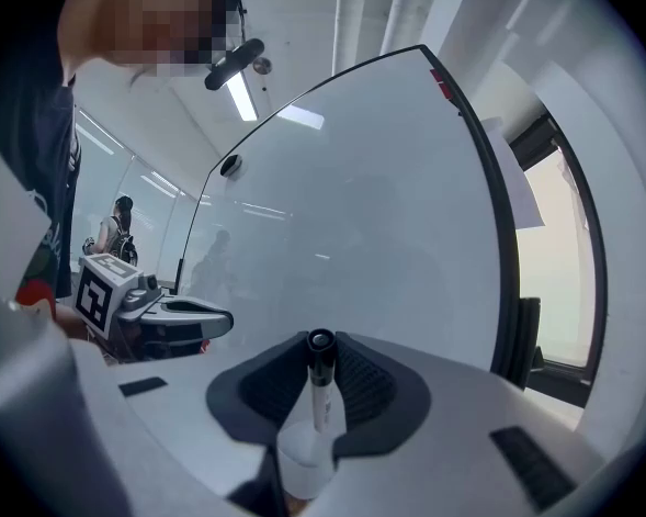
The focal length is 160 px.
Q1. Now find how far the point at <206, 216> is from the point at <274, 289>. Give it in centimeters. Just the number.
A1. 61.9

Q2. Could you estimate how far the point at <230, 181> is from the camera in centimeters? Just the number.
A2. 54.8

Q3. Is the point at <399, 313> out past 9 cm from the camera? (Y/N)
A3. Y

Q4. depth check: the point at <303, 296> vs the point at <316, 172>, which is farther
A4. point at <316, 172>

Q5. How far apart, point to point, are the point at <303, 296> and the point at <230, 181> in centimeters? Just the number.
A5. 56.9

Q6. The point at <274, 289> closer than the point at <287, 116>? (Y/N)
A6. Y

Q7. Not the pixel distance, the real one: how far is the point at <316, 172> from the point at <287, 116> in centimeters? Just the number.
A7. 33.2

